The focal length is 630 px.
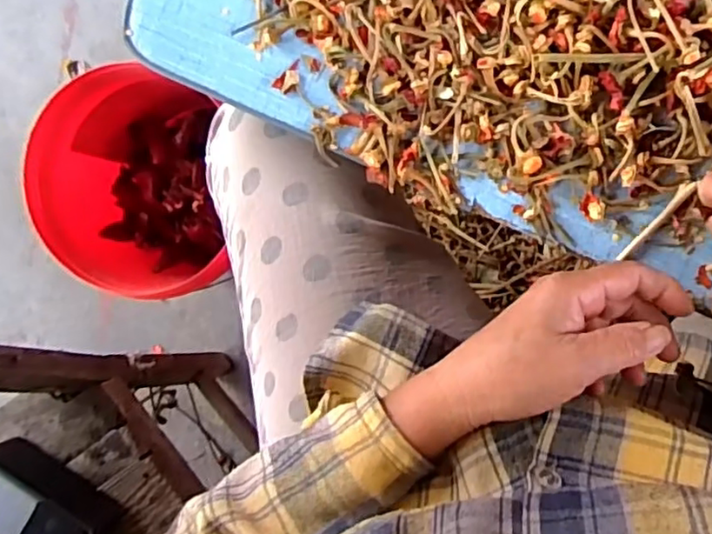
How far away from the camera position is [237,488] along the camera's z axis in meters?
0.350

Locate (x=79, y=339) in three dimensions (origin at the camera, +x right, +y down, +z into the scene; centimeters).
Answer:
(-42.2, 10.9, 103.2)

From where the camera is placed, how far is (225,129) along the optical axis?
1.588ft

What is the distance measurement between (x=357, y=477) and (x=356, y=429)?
0.023m

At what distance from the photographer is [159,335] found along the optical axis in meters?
0.948

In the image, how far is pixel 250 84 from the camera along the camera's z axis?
0.387 metres

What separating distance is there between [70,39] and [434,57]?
2.776 feet

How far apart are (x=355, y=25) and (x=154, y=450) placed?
447 mm

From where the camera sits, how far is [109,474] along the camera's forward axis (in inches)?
24.73

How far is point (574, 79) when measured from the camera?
12.94 inches

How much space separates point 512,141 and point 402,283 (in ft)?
0.463

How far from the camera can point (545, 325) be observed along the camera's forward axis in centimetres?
29.5

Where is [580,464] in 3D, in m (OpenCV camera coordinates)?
(0.111, 0.097, 0.304)

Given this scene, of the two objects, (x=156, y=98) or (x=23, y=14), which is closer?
(x=156, y=98)

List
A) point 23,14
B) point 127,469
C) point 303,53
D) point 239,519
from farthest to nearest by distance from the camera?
point 23,14 > point 127,469 > point 303,53 > point 239,519

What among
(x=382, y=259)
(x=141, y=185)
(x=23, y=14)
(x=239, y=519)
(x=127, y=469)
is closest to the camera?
(x=239, y=519)

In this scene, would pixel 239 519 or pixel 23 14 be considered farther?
pixel 23 14

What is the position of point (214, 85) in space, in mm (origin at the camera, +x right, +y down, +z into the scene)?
(-88, -114, 397)

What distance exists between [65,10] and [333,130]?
844 millimetres

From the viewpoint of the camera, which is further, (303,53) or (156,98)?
(156,98)

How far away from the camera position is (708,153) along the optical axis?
313 mm

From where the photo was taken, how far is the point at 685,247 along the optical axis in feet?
1.085

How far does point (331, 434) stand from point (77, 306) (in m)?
0.801
